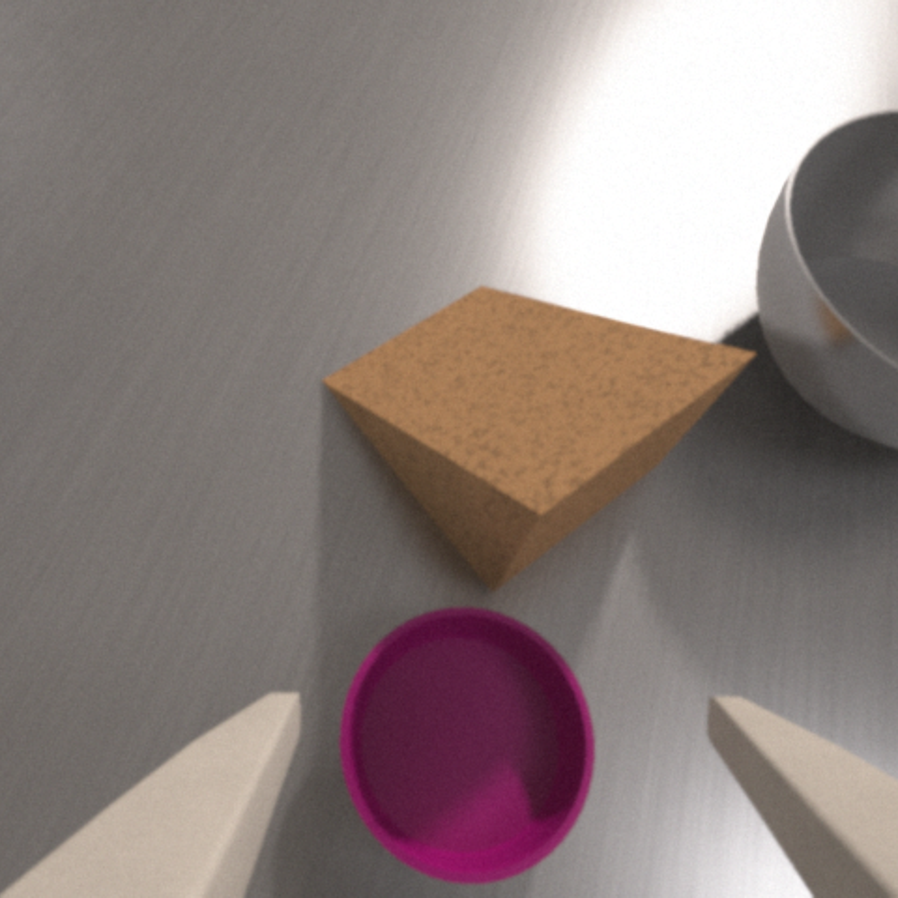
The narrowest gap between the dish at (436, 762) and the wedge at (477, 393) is 0.010 m.
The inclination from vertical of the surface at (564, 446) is 54 degrees.
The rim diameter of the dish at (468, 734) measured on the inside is 0.053 m.
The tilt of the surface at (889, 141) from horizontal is 83 degrees.
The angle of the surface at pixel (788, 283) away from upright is 5 degrees.
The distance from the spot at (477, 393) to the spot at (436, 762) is 0.091 m.
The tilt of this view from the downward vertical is 27 degrees.
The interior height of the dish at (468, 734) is 0.015 m.
